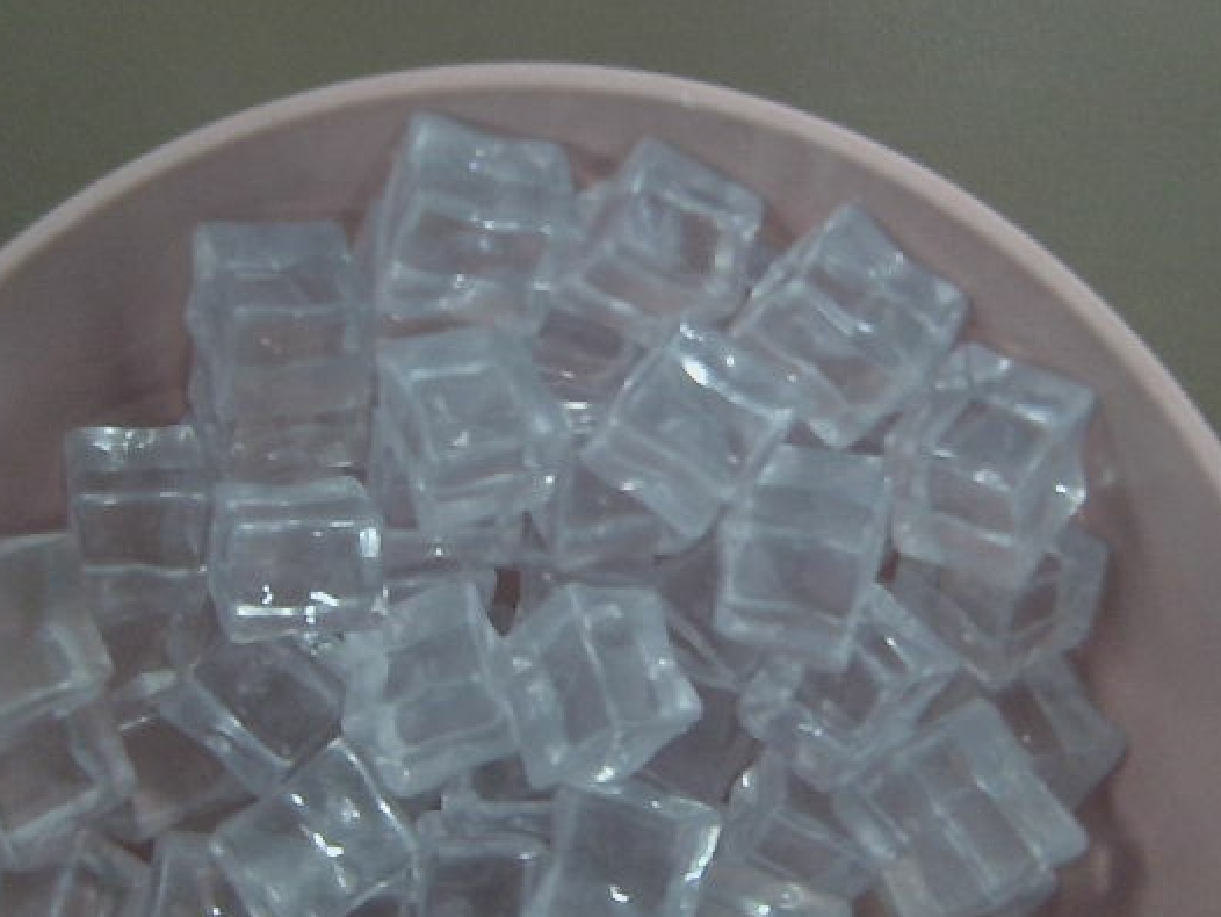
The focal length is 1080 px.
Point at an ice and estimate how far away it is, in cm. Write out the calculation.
Location: (804, 535)
Endpoints: (766, 651), (828, 454)
Apparent size = √((828 − 766)² + (651 − 454)²) = 207 px
Physical size ≈ 3.1 cm
Distance = focal length × physical size ÷ apparent size = 1080 × 3.1 ÷ 207 = 16.2 cm
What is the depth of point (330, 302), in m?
0.161
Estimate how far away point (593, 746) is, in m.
0.165
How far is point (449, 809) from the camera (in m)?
0.172
